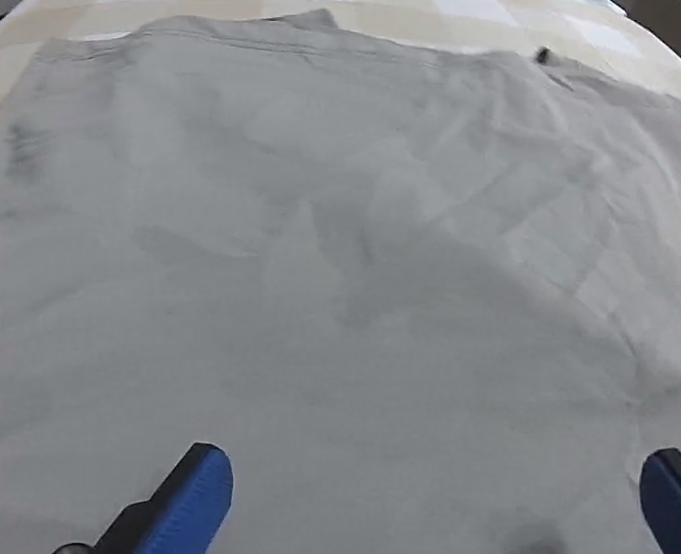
Give me the range from the camera to the spot at pixel (415, 192). Use a full sentence.
Measured from the camera, the spot at pixel (415, 192) is 0.219 m away.
Camera distance of the grey garment at (323, 279)? Use a full sentence.
By my estimate, the grey garment at (323, 279) is 0.183 m from the camera.
Need depth of the spot at pixel (386, 311) from the camera. Use a full sentence.
The spot at pixel (386, 311) appears at a camera distance of 0.176 m.
